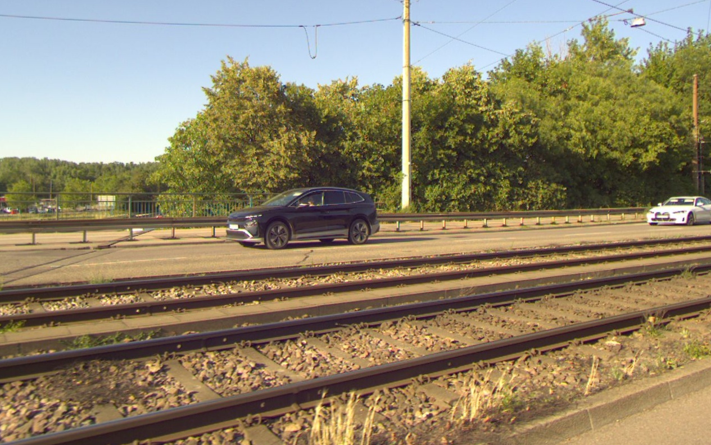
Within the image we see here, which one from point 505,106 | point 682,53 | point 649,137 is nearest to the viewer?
point 505,106

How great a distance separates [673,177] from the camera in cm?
5100

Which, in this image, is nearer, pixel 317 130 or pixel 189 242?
pixel 189 242

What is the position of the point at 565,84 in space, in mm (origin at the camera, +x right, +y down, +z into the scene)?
(16773, -10722, 46049)

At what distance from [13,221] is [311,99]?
1691 centimetres

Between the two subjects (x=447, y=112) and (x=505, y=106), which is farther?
(x=505, y=106)

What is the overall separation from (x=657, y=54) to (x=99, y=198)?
6228cm

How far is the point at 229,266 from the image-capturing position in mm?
9254

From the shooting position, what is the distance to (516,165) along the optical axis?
34.1 metres

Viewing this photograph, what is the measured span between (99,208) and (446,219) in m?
14.8

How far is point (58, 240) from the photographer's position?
13993mm

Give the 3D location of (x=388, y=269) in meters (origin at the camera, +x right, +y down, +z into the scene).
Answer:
(0.52, 0.73, 9.22)

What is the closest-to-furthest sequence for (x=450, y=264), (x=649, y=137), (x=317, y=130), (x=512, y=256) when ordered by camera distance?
1. (x=450, y=264)
2. (x=512, y=256)
3. (x=317, y=130)
4. (x=649, y=137)

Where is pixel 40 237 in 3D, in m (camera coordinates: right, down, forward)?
(-8.69, 0.42, 14.49)

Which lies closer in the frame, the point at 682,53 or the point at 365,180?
the point at 365,180

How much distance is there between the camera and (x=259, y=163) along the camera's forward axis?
25.7 meters

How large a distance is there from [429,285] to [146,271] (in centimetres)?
428

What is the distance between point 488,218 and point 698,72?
42.6 metres

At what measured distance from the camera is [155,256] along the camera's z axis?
11.1m

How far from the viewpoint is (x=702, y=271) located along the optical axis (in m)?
9.94

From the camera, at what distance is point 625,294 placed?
762cm

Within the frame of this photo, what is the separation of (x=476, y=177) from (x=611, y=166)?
1648 cm

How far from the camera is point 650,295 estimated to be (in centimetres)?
759
